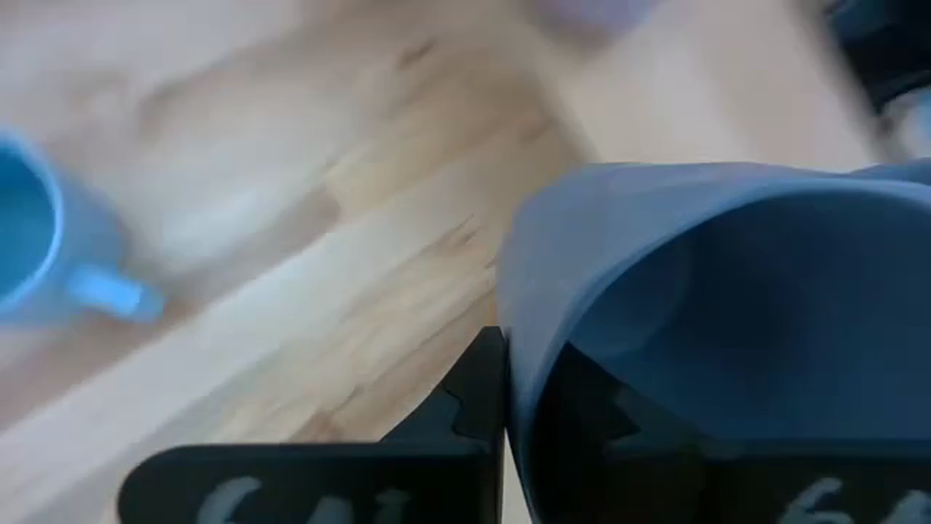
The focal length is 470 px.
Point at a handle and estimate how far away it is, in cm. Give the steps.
Position in the image: (118, 296)
Edges: (109, 312), (123, 275)
Apparent size = √((123 − 109)² + (312 − 275)²) = 40 px
Actual size ≈ 1.7 cm
Depth = focal length × actual size / apparent size = 470 × 1.7 / 40 = 20.0 cm
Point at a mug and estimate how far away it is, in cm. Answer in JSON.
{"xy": [63, 235], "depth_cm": 19.3}
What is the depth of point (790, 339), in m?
0.130
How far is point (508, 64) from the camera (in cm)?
38.3
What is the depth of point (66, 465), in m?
0.254
